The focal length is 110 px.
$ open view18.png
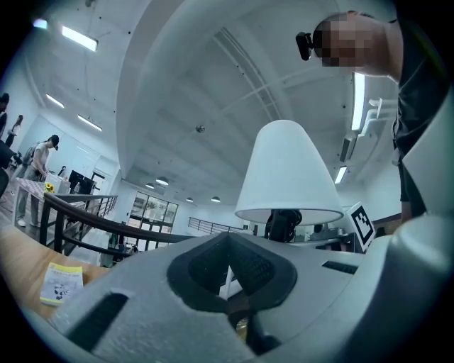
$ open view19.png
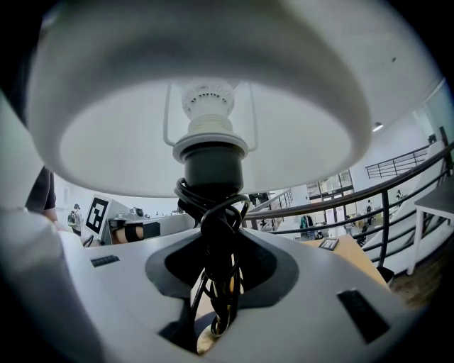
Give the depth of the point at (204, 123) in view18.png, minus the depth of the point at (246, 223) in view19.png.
5.2 ft
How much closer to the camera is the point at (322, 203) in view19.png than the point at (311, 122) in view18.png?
4.2 ft
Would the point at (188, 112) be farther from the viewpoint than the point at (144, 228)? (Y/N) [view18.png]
N
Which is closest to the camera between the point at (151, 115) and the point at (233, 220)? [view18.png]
the point at (151, 115)
